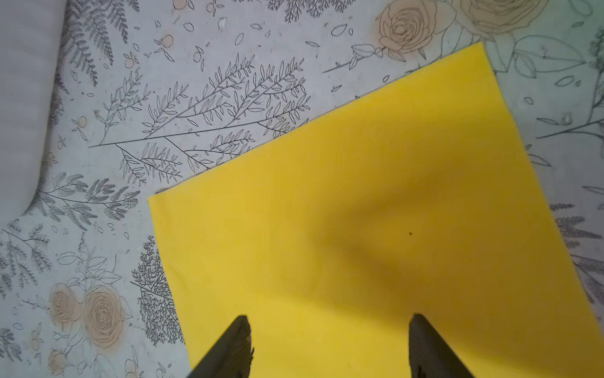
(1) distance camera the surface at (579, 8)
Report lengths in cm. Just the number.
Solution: 9.6
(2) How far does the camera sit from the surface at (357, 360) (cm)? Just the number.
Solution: 13.2
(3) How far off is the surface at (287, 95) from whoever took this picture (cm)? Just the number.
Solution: 14.7
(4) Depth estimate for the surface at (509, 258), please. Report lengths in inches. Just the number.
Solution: 4.2
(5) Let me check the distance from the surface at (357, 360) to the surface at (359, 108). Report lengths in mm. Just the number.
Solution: 114
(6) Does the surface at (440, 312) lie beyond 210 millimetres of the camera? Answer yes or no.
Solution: No.
